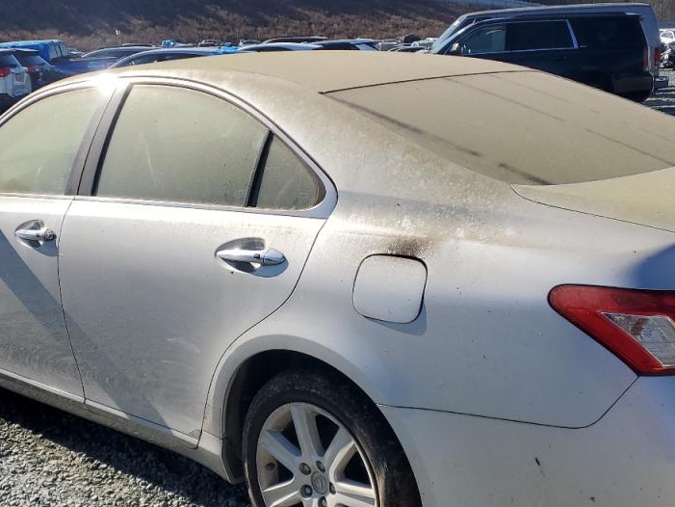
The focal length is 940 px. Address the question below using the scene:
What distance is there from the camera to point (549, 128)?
3031 millimetres

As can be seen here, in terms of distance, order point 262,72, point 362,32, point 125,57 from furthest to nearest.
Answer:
1. point 362,32
2. point 125,57
3. point 262,72

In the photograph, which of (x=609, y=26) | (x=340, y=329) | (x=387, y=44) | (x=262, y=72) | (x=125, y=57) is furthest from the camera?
(x=387, y=44)

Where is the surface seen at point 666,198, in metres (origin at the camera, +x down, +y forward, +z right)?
(-0.14, 2.43, 0.86)

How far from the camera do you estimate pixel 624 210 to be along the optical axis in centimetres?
232

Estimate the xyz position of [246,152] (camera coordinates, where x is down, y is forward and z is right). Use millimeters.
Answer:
(-321, 3027, -292)

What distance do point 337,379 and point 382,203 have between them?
1.65 feet

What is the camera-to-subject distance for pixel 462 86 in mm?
3345

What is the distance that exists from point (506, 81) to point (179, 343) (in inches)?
61.5

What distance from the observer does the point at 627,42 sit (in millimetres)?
14888

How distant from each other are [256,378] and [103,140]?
1.18 metres

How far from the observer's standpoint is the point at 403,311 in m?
2.40

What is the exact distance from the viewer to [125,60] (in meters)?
18.9

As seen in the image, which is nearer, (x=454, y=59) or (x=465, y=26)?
(x=454, y=59)

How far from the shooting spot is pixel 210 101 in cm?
322

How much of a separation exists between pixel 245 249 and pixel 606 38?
13.4 metres

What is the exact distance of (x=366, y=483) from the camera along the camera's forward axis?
268 cm

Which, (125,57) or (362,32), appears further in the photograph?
(362,32)

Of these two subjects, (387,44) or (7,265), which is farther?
(387,44)

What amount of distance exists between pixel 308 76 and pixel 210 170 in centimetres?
47

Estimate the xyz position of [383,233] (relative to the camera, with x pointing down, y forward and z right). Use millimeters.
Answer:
(-52, 2528, 125)

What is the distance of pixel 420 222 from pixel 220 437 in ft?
3.41

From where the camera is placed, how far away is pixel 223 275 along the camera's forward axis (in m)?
2.87
